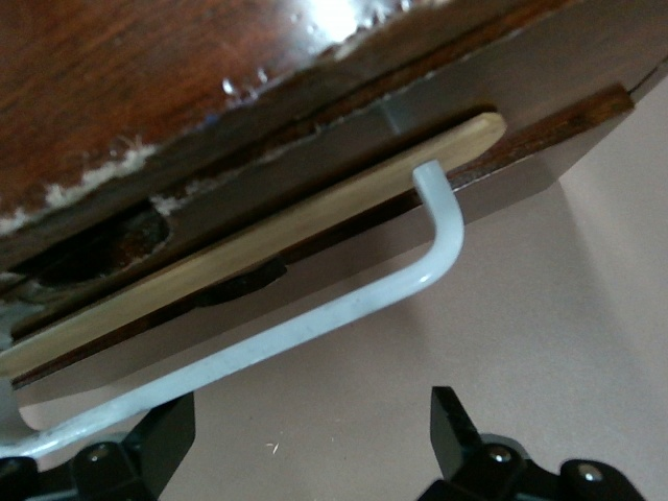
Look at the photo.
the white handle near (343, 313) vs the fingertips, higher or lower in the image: Higher.
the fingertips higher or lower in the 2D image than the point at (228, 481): Higher.
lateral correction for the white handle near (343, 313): Right.
